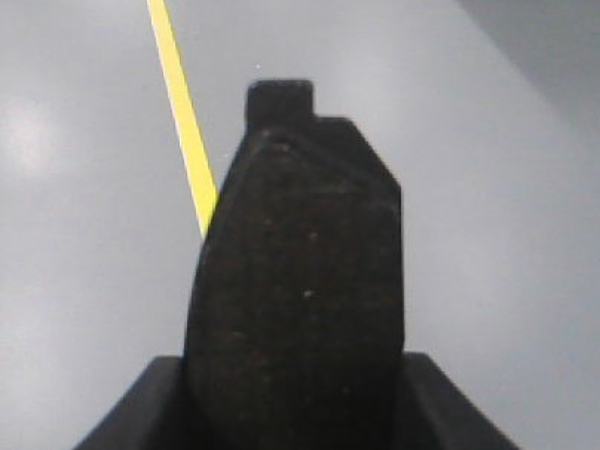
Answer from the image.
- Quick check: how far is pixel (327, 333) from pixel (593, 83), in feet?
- 7.2 ft
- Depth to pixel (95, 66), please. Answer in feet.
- 7.0 ft
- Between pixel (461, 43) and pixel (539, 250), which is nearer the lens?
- pixel (539, 250)
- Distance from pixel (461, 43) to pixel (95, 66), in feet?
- 3.6 ft
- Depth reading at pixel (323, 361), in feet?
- 0.4 ft
